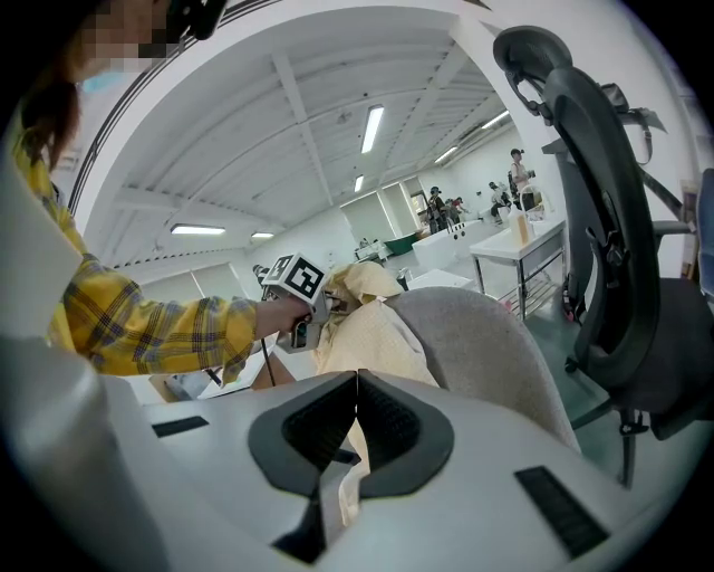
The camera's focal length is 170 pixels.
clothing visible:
yes
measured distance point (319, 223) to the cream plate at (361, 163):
can't see any cream plate
